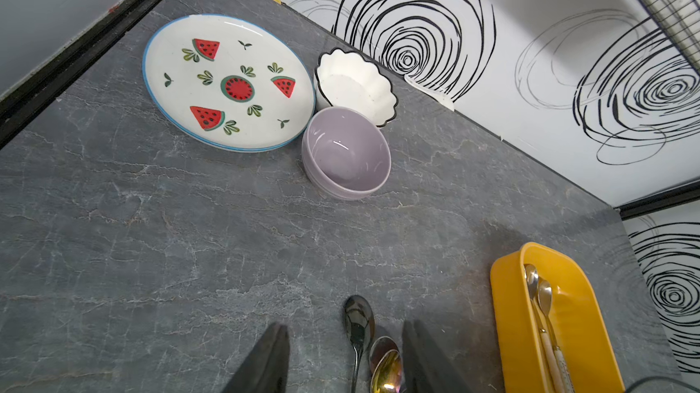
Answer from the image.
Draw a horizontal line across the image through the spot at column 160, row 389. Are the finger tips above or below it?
The finger tips appear above the spot at column 160, row 389 in the image.
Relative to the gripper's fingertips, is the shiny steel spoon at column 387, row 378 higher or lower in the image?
In the image, the shiny steel spoon at column 387, row 378 appears lower than the gripper's fingertips.
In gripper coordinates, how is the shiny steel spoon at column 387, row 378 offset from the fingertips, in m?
To get to the shiny steel spoon at column 387, row 378: 0.044 meters to the right, 0.216 meters down and 0.105 meters forward.
